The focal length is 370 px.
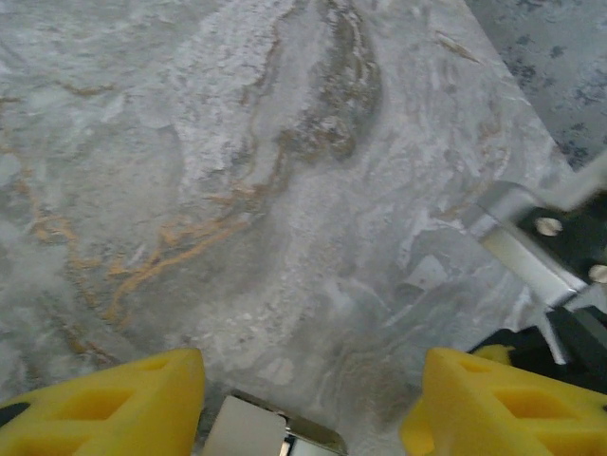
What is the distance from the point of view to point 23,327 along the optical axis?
0.385ft

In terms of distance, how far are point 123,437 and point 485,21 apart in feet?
1.493

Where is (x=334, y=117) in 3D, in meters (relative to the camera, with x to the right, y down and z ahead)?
(0.014, -0.062, 0.206)

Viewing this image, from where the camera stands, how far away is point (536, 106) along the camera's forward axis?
1.343 feet

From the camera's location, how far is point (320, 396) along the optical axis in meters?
0.169

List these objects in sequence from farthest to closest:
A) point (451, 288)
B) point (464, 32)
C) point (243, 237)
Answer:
point (464, 32) → point (451, 288) → point (243, 237)

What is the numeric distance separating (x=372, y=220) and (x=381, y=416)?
0.101m

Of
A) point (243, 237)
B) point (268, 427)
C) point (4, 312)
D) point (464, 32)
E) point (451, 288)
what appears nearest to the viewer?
point (4, 312)

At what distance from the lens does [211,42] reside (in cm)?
17.4

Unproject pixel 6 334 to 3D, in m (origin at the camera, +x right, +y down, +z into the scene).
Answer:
(-0.094, 0.033, 0.115)

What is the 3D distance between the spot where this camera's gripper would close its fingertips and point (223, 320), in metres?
0.069

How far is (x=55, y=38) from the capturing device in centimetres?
13.9

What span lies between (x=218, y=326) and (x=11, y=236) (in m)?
0.077

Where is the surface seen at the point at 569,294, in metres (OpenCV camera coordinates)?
(0.077, 0.019, 0.108)

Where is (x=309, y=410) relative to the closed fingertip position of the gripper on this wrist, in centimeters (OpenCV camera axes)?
(-0.1, 4.6, 7.2)

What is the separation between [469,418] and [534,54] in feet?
1.394

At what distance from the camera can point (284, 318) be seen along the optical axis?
16.7 centimetres

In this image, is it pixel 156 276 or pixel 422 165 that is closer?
pixel 156 276

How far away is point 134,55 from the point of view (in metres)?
0.153

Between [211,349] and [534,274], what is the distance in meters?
0.118

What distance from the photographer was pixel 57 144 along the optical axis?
0.434 feet

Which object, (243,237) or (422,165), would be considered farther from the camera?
(422,165)

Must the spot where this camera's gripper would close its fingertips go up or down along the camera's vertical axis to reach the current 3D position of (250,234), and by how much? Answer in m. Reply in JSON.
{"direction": "up", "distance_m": 0.033}

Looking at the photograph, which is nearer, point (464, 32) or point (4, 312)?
point (4, 312)

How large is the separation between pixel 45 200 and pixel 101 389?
8.6 cm

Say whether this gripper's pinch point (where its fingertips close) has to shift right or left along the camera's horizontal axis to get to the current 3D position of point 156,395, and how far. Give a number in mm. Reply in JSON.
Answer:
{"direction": "left", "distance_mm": 29}

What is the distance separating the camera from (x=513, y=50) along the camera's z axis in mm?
383
